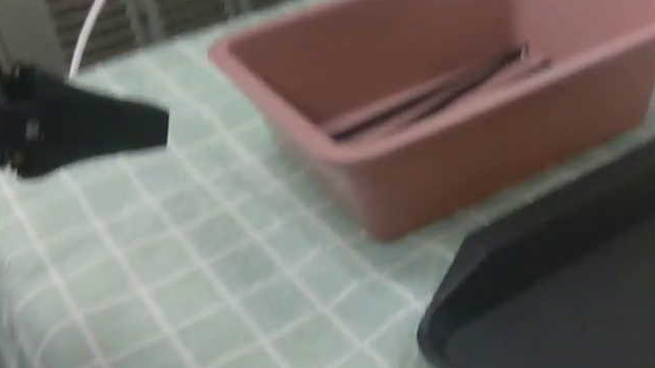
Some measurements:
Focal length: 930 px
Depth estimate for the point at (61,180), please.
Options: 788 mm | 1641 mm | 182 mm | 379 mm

788 mm

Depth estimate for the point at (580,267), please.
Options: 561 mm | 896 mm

561 mm

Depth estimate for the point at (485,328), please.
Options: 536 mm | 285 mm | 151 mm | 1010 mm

536 mm

